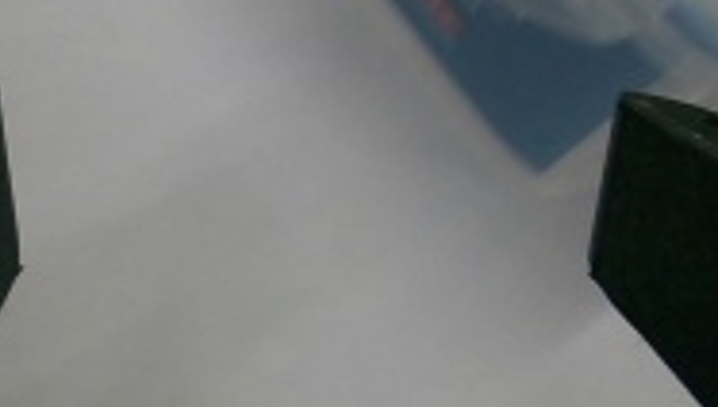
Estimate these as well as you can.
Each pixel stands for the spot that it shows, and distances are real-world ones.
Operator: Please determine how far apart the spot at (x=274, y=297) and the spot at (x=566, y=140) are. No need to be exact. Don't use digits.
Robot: eight centimetres
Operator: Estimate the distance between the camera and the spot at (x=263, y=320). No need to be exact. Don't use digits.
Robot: seventeen centimetres
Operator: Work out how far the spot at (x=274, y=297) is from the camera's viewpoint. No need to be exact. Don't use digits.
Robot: seventeen centimetres
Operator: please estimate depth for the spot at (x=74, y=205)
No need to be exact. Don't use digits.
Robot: sixteen centimetres
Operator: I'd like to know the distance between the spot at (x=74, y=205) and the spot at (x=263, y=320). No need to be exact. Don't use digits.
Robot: four centimetres
